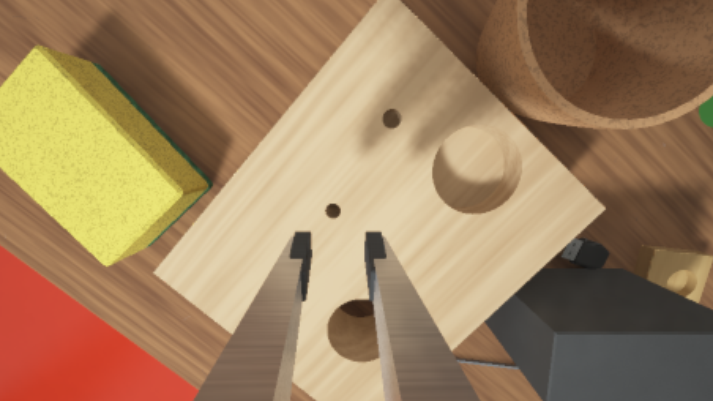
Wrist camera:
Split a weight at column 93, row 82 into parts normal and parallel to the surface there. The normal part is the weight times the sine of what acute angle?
~0 deg

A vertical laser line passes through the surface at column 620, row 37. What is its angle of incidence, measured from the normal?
~79 deg

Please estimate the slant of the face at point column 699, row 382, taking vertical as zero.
~90 deg

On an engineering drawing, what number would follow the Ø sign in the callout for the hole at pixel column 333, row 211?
~0.8 cm

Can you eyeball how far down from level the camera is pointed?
~81 deg

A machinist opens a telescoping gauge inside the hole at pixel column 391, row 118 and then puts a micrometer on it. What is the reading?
~0.9 cm

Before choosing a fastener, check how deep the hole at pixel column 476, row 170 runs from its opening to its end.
~1.9 cm

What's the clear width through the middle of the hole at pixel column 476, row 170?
~4.3 cm

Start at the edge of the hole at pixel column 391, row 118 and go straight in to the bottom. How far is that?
~0.9 cm

